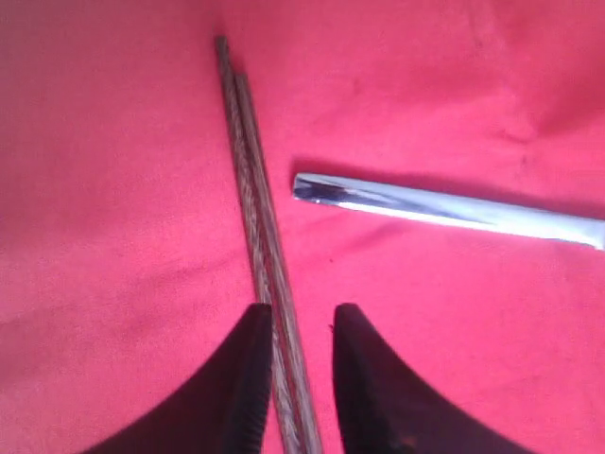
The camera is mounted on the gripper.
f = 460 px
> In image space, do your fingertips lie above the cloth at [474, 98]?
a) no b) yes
a) no
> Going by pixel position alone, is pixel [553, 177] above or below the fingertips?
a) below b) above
b) above
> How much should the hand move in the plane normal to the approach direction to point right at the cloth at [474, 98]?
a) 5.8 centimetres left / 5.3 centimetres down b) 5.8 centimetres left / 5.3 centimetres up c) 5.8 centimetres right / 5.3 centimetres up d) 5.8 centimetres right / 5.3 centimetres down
c) 5.8 centimetres right / 5.3 centimetres up
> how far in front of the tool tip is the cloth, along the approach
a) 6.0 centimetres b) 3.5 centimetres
a) 6.0 centimetres
